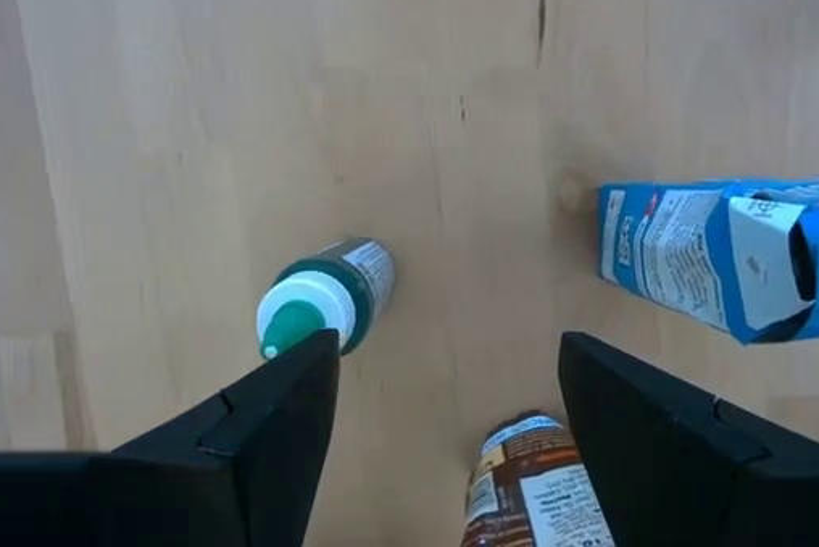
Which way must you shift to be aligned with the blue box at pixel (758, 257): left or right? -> right
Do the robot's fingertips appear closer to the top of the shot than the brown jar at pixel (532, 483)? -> yes
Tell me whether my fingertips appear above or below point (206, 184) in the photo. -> below
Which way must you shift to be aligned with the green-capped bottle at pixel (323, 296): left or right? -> left
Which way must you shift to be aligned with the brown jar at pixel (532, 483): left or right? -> right
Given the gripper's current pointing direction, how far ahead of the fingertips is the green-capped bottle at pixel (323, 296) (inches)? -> 1.6 inches
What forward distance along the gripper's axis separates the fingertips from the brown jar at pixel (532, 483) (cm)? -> 6.2 centimeters
